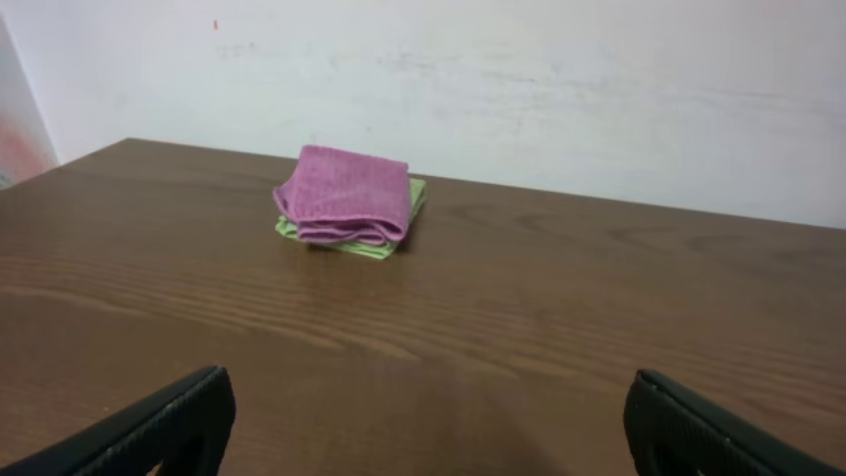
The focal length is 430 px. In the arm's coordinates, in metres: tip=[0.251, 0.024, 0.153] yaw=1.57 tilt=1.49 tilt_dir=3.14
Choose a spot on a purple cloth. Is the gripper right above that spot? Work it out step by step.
Purple cloth: at (345, 197)
Spot straight below the gripper: below the picture
Offset right in the picture ≈ -0.071 m
Offset up in the picture ≈ 0.319 m
Picture right, in the arm's axes = (cos(yaw), sin(yaw)) = (cos(1.57), sin(1.57)) = (0.001, 1.000)
Picture up, in the arm's axes = (-sin(yaw), cos(yaw)) = (-1.000, 0.001)
Move = offset right * picture right + offset up * picture up = -0.071 * (0.001, 1.000) + 0.319 * (-1.000, 0.001) = (-0.319, -0.071) m
Goal = tip + move = (0.251, 0.024) + (-0.319, -0.071) = (-0.068, -0.047) m
Length of the move = sqrt((-0.319)^2 + (-0.071)^2) = 0.327 m
Lined up (within 0.02 m)? 0.327 >= 0.02, so no
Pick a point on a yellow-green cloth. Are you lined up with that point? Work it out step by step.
Yellow-green cloth: at (377, 251)
Spot straight below the gripper: below the picture
Offset right in the picture ≈ -0.037 m
Offset up in the picture ≈ 0.304 m
Picture right, in the arm's axes = (cos(yaw), sin(yaw)) = (cos(1.57), sin(1.57)) = (0.001, 1.000)
Picture up, in the arm's axes = (-sin(yaw), cos(yaw)) = (-1.000, 0.001)
Move = offset right * picture right + offset up * picture up = -0.037 * (0.001, 1.000) + 0.304 * (-1.000, 0.001) = (-0.304, -0.037) m
Goal = tip + move = (0.251, 0.024) + (-0.304, -0.037) = (-0.053, -0.013) m
Length of the move = sqrt((-0.304)^2 + (-0.037)^2) = 0.306 m
Lined up (within 0.02 m)? 0.306 >= 0.02, so no
